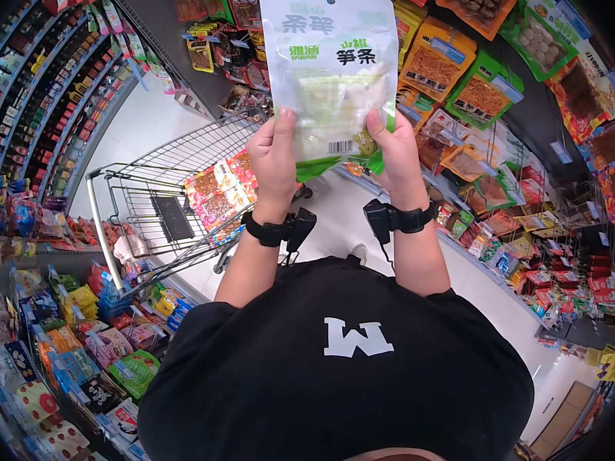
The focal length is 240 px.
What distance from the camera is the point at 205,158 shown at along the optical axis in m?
1.001

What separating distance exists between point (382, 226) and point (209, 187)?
3.055ft

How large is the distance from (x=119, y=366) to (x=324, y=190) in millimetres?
1502

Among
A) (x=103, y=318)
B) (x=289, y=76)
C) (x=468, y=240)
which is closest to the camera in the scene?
(x=289, y=76)

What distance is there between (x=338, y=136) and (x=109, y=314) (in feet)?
4.803

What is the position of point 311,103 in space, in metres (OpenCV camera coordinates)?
(0.005, -0.142, 0.237)

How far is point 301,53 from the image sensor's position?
201mm

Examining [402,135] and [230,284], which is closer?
[402,135]

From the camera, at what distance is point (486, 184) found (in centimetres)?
77.1

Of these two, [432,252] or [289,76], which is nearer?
[289,76]

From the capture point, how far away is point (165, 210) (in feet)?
2.809

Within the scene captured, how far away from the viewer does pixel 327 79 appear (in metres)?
0.223

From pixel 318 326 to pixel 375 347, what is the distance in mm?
77

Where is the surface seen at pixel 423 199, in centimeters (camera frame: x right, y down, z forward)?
(16.3, -4.3, 30.2)

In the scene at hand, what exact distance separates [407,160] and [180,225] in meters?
0.916

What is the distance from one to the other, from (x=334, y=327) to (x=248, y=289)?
0.470 feet

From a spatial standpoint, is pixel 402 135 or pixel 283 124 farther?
pixel 402 135

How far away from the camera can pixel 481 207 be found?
1141 mm

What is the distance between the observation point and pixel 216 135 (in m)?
0.870

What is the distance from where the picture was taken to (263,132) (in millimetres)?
257

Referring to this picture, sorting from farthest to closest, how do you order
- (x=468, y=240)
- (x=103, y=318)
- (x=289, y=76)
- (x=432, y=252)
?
(x=468, y=240) > (x=103, y=318) > (x=432, y=252) > (x=289, y=76)

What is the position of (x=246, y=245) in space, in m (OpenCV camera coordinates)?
(-0.088, 0.022, 0.332)

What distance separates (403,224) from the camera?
33.0 centimetres
